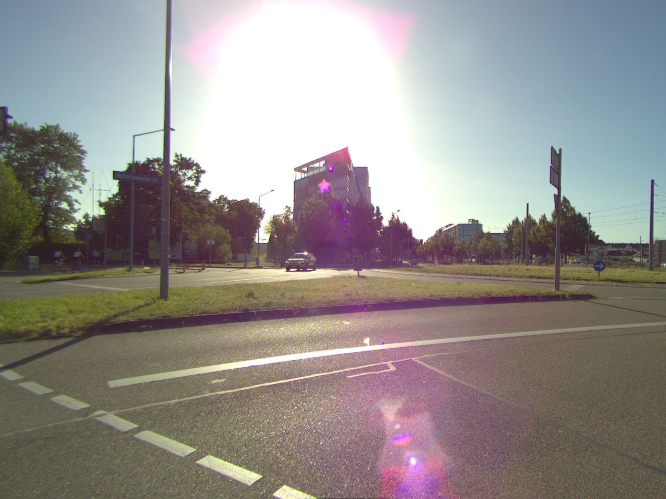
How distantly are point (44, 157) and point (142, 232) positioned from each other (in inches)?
827

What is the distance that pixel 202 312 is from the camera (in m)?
8.08

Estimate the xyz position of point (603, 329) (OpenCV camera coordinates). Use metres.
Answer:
(5.30, 1.51, 7.74)

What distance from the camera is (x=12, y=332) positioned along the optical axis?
21.3ft

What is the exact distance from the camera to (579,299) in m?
12.4

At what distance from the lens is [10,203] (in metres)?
29.5

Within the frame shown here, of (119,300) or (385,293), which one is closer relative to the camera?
(119,300)

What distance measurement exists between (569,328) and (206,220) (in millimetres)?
78800

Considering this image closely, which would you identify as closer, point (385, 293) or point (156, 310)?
point (156, 310)

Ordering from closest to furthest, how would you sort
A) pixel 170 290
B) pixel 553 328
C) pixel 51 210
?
pixel 553 328, pixel 170 290, pixel 51 210

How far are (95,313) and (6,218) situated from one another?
28.4 metres

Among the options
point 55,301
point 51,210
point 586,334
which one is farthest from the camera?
point 51,210

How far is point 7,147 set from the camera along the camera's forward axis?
60.5m

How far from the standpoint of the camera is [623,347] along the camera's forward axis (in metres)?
6.41

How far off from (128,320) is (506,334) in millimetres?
6661

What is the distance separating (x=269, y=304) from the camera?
917cm

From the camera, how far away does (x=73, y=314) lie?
25.5 feet

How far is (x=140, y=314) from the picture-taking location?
7750 millimetres

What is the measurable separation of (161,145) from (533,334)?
9.27m

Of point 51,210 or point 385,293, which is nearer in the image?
point 385,293

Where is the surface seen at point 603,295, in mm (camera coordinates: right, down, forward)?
(9153, 1498, 13404)

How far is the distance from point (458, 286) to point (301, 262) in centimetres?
2454

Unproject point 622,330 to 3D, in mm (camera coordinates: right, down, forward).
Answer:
(5572, 1493, 7589)
